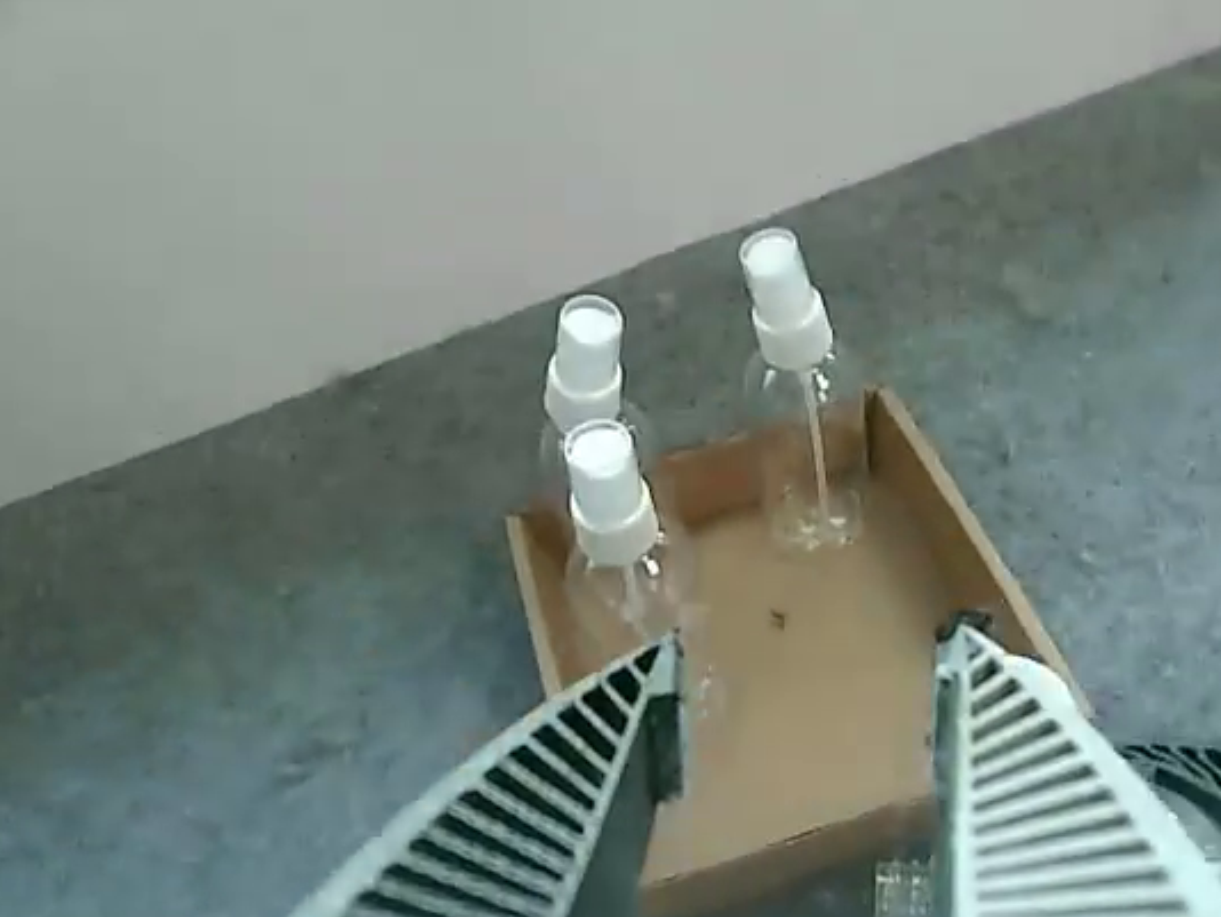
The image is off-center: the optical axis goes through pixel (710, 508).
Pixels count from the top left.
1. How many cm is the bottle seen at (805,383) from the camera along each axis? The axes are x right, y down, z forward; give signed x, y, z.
[3.1, -3.9, 33.0]
